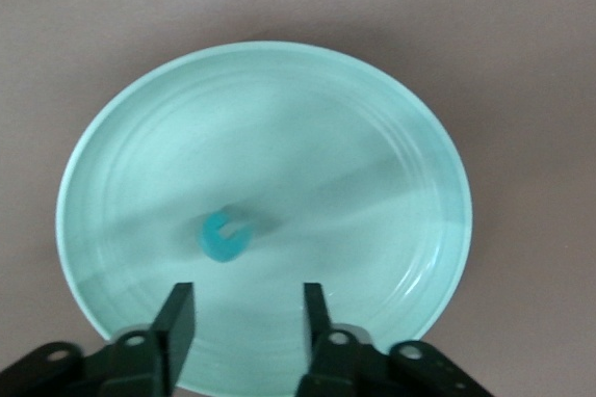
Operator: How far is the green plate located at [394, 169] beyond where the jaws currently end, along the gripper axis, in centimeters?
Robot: Roughly 3.6 cm ahead of the tips.
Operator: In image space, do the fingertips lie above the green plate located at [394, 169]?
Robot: No.
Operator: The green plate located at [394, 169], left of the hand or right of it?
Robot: Right, as far as I can tell.
